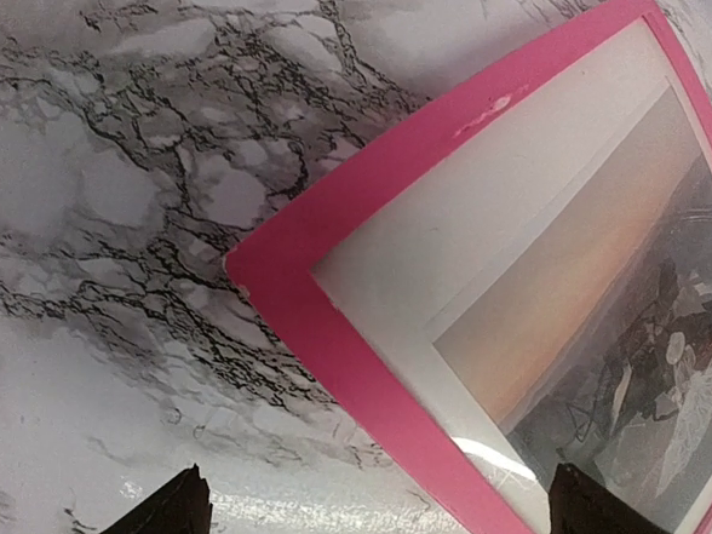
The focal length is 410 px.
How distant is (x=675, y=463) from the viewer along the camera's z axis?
0.204m

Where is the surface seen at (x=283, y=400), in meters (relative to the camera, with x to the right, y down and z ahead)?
(-0.027, 0.049, 0.145)

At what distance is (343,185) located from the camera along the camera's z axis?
0.148 m

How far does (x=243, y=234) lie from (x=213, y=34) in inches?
3.29

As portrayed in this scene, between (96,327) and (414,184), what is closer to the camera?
(96,327)

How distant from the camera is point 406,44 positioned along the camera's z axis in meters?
0.162

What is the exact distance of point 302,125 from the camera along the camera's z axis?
14.9cm

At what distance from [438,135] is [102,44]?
0.144 m

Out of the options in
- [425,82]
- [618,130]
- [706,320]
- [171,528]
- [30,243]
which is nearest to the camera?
[171,528]

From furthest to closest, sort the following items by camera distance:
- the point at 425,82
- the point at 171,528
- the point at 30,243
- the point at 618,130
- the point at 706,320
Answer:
the point at 706,320, the point at 618,130, the point at 425,82, the point at 30,243, the point at 171,528

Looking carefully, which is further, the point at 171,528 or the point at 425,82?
the point at 425,82

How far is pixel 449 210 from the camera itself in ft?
0.530

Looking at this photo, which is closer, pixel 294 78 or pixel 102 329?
pixel 102 329

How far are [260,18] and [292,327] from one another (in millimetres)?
125

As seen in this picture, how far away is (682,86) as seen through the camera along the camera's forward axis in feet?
0.692

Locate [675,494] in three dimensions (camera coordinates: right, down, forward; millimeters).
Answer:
(238, 169, 206)

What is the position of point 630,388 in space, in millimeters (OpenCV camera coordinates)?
(157, 68, 190)

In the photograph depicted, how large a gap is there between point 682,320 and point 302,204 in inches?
9.56

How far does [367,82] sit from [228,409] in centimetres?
13.9

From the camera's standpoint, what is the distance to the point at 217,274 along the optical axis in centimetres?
14.0

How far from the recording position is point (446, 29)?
16.8cm

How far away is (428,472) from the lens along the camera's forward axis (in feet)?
0.518

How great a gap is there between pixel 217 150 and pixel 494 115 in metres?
0.117
